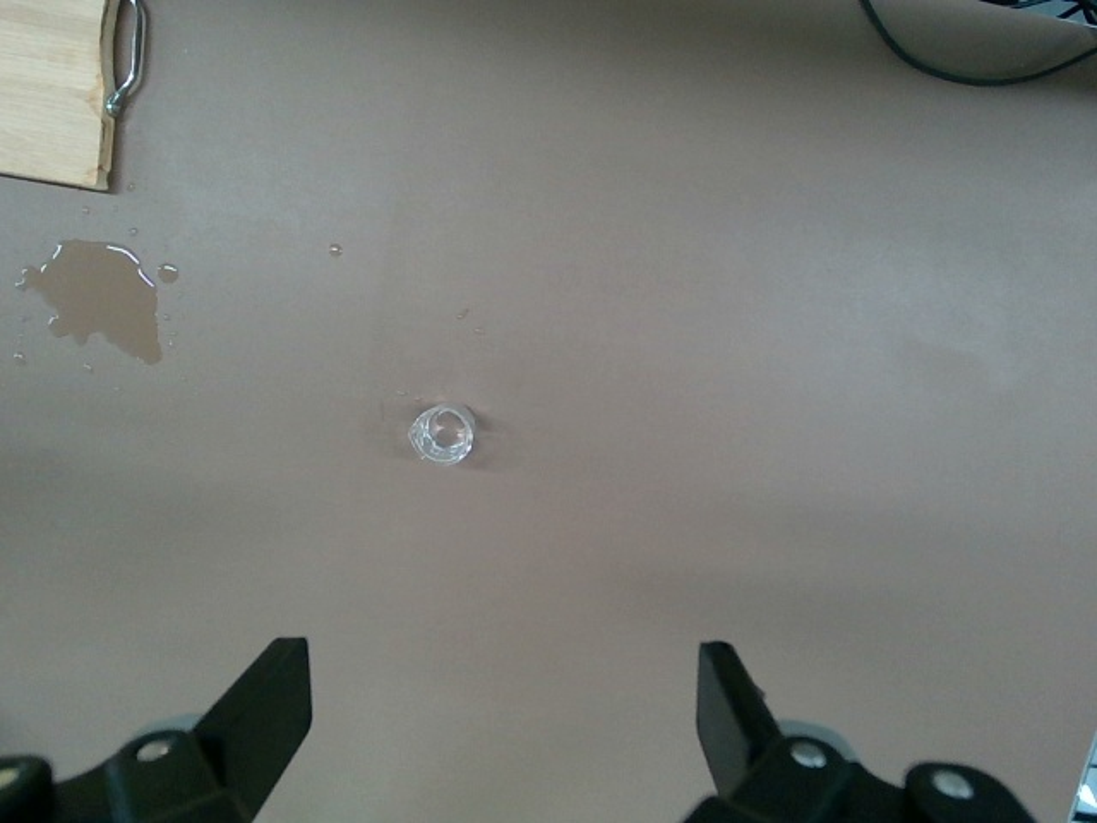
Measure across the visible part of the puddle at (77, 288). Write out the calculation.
Physical size: about 11.4 cm
Opposite edges: (24, 273), (154, 310)
Size in the image = sqrt((154 - 24)^2 + (310 - 273)^2) = 135 px
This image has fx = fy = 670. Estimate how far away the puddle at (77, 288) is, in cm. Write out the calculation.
Depth = focal length * physical size / size in the image = 670 * 11.4 / 135 = 56.6 cm
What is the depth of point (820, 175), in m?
0.57
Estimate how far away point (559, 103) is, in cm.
55.9
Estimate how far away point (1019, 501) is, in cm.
61.6
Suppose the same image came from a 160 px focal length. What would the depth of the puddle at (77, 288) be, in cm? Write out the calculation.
Depth = focal length * physical size / size in the image = 160 * 11.4 / 135 = 13.5 cm
